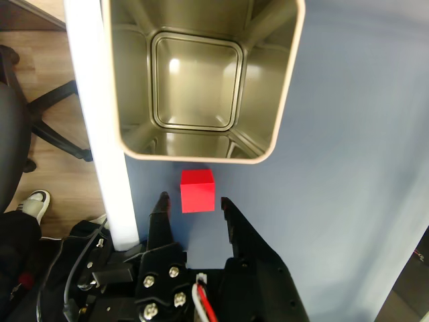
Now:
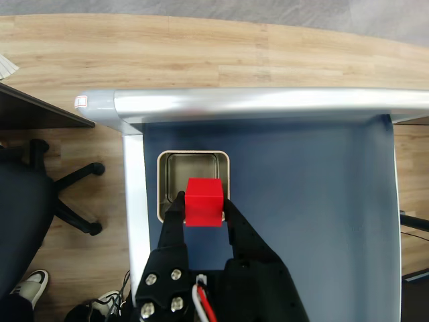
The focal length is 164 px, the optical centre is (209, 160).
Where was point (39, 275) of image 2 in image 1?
[40, 194]
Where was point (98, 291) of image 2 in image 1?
[100, 210]
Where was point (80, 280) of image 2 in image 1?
[82, 201]
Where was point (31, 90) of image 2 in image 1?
out of view
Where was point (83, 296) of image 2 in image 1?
[86, 213]
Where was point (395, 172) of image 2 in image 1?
out of view
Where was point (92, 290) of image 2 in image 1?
[94, 209]
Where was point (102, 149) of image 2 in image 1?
hidden
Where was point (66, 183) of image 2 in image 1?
[45, 102]
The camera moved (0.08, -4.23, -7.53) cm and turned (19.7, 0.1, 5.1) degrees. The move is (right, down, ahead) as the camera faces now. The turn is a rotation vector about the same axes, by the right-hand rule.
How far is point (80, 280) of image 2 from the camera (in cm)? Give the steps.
In image 1: (82, 201)
Lens distortion: small
With the camera's turn undone = (82, 201) rotated by (-19.7, -0.1, -5.1) degrees = (66, 284)
Shift in x = 66 − 80 = -14 px
Pixels from centre = 66 − 209 = -143 px
Depth = (focal length × move right − pixels from centre × move ahead) / shift = (164 × 0.08 − (-143) × (-7.53)) / (-14) = (13.12 − 1076.79) / (-14) = -1063.67 / (-14) = 76.0 cm
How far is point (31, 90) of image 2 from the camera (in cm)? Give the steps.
In image 1: out of view, so can't triangulate
Estimated depth ≈ 77.4 cm
